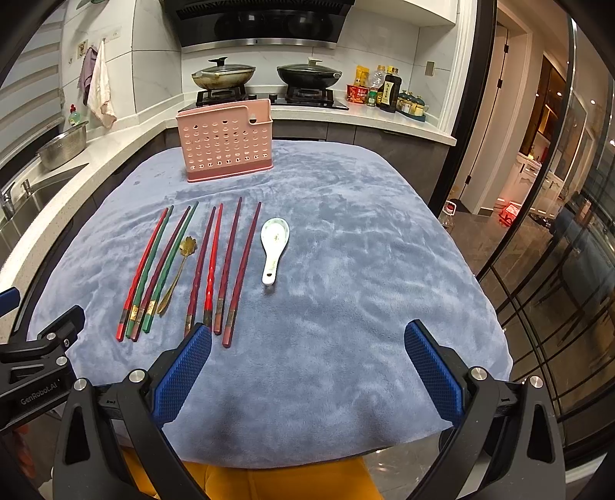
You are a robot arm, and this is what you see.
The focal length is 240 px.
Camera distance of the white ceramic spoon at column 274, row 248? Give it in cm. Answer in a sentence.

Seen from the camera, the white ceramic spoon at column 274, row 248 lies at a depth of 30.0 cm.

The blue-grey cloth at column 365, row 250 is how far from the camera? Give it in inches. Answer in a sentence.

Along the camera's viewing axis, the blue-grey cloth at column 365, row 250 is 12.5 in out.

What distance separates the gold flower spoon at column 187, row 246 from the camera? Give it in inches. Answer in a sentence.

Relative to the camera, the gold flower spoon at column 187, row 246 sits at a depth of 11.6 in.

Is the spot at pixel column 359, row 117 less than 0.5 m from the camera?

Nope

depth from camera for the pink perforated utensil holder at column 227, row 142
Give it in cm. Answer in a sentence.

From the viewpoint of this photo, the pink perforated utensil holder at column 227, row 142 is 40.4 cm away.

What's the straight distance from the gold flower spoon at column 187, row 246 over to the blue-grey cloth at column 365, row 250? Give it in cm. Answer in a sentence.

Going straight from the gold flower spoon at column 187, row 246 to the blue-grey cloth at column 365, row 250 covers 24.4 cm.

